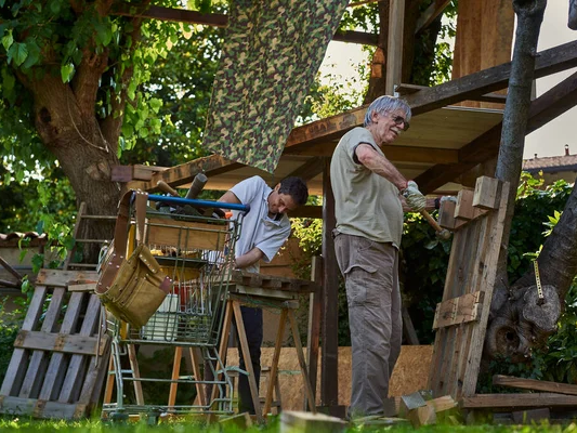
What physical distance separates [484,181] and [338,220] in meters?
0.88

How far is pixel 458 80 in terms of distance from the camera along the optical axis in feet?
24.0

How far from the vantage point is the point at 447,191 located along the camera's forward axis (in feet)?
38.7

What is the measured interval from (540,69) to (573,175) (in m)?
18.6

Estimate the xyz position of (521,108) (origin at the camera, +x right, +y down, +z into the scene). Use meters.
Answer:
(1.46, -0.68, 6.55)

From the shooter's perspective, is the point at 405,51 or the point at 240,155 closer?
the point at 240,155

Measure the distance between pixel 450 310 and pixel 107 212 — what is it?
4.78 m

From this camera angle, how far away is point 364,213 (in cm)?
597

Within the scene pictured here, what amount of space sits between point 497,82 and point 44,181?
6.91m

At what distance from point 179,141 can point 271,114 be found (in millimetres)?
14202

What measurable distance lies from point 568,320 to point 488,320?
62.0 inches

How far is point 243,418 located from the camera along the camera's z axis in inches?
216

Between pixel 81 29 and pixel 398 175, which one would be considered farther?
pixel 81 29

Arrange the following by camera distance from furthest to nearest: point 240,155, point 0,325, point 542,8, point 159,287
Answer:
point 0,325
point 240,155
point 542,8
point 159,287

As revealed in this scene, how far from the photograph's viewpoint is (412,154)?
9.29 m

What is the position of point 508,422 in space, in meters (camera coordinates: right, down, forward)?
(1.25, 1.17, 5.91)

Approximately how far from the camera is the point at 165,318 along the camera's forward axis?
5.78m

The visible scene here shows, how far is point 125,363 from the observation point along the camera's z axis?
379 inches

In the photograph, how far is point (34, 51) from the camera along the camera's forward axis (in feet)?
30.4

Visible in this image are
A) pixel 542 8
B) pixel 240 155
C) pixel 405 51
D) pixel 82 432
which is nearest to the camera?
pixel 82 432

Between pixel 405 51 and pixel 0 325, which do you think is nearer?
pixel 0 325

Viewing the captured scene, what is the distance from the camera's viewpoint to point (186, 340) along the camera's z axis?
5842mm

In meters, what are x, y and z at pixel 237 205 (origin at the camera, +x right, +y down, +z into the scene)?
(-0.28, -0.06, 5.73)
